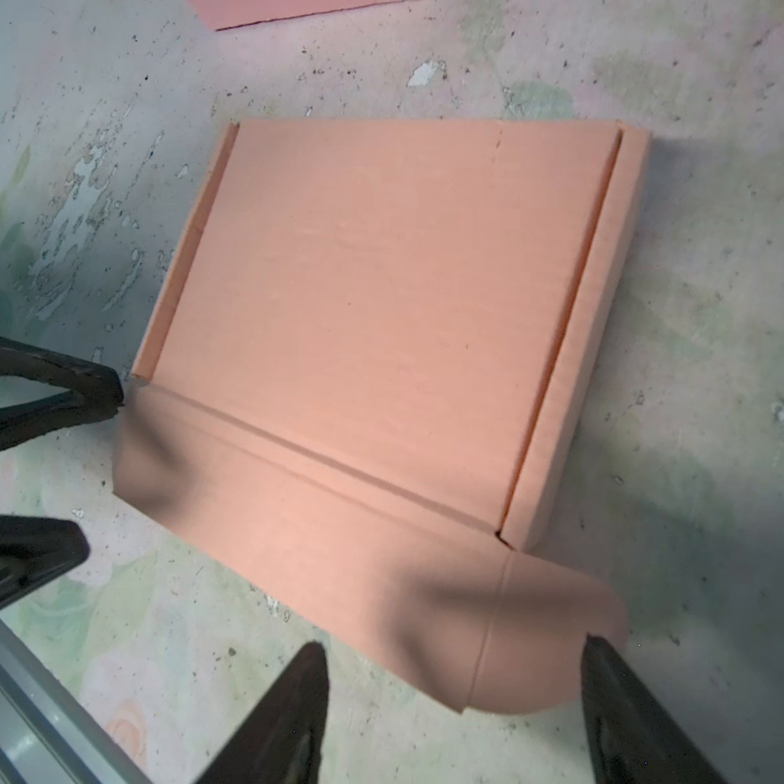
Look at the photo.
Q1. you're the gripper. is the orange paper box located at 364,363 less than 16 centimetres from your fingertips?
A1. Yes.

